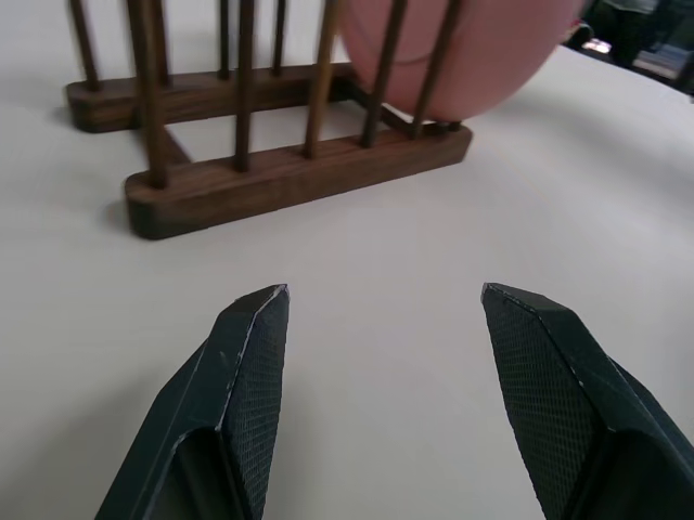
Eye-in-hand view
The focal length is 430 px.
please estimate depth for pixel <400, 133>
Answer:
26.7 cm
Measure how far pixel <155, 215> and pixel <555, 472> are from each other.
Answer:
16.6 cm
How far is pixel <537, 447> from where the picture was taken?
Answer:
7.6 cm
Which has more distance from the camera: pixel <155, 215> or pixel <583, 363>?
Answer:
Pixel <155, 215>
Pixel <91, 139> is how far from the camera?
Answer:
22.9 cm
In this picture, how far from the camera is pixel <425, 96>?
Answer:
24.0 cm
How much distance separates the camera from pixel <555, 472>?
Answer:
7.0 cm
